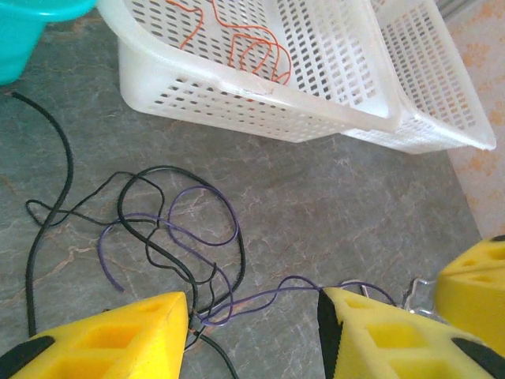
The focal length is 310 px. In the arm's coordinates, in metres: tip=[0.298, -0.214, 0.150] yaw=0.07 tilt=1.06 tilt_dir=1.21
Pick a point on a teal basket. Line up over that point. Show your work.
Teal basket: at (24, 17)
Going straight down, the gripper lands at: (124, 325)
Gap right in the picture ≈ -0.084 m
Gap up in the picture ≈ 0.099 m
Picture right, in the arm's axes = (cos(yaw), sin(yaw)) = (cos(0.07), sin(0.07)) = (0.998, 0.070)
Picture up, in the arm's axes = (-sin(yaw), cos(yaw)) = (-0.070, 0.998)
Move = gap right × picture right + gap up × picture up = -0.084 × (0.998, 0.070) + 0.099 × (-0.070, 0.998) = (-0.091, 0.093) m
Goal = tip + move = (0.298, -0.214) + (-0.091, 0.093) = (0.207, -0.121) m
Length of the move = √((-0.091)² + 0.093²) = 0.130 m
Lined up before moving (within 0.02 m)? 0.130 ≥ 0.02, so no
